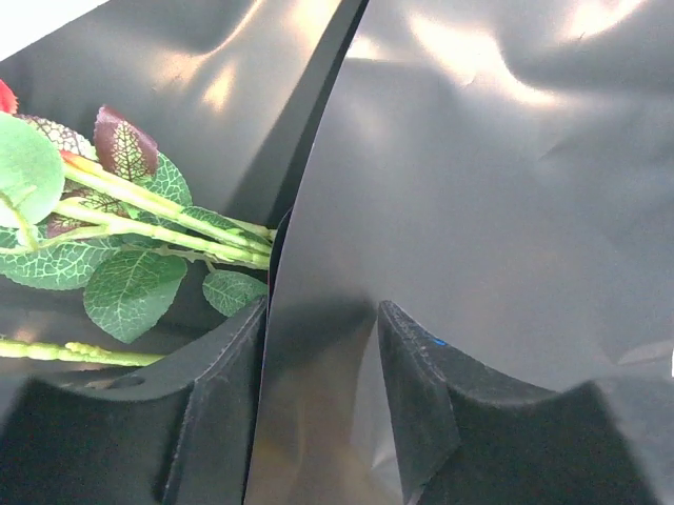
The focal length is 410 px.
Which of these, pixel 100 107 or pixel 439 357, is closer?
pixel 439 357

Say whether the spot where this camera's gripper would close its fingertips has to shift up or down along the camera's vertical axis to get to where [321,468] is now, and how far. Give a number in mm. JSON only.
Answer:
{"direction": "down", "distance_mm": 71}

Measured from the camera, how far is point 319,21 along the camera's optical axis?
0.157 metres

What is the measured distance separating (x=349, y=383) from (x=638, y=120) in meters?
0.190

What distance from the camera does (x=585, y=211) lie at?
210mm

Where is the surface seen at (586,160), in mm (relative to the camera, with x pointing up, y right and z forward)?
(47, 127, 202)

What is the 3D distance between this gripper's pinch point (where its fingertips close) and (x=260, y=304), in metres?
0.025

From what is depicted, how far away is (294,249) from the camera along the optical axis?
154 mm

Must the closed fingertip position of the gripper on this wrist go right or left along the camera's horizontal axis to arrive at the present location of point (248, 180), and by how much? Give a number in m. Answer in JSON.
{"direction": "left", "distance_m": 0.030}

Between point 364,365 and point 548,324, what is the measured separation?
0.117 m

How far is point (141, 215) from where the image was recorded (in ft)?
0.440

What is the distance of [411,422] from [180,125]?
0.127m

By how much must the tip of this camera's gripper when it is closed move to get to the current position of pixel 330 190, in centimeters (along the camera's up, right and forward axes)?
(4.3, 0.2, 1.1)

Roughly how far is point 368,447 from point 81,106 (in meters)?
0.174

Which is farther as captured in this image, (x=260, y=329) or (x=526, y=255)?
(x=526, y=255)

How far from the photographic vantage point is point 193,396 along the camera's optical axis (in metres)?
0.069

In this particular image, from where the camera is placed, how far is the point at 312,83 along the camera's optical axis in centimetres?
16.2

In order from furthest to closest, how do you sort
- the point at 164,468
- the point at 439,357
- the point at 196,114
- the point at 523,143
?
the point at 523,143 → the point at 196,114 → the point at 439,357 → the point at 164,468

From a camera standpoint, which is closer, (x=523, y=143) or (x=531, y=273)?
(x=523, y=143)

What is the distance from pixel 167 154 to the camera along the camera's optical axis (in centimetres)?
15.2

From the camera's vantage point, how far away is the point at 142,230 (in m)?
0.128

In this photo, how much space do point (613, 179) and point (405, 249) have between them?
0.404 feet

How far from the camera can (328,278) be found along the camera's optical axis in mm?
159

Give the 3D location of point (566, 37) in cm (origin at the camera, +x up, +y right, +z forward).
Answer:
(9.6, 10.4, 17.8)

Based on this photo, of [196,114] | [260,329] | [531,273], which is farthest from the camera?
[531,273]

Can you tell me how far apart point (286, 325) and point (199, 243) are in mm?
43

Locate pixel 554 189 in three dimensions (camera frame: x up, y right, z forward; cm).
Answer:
(3.3, 11.1, 20.2)
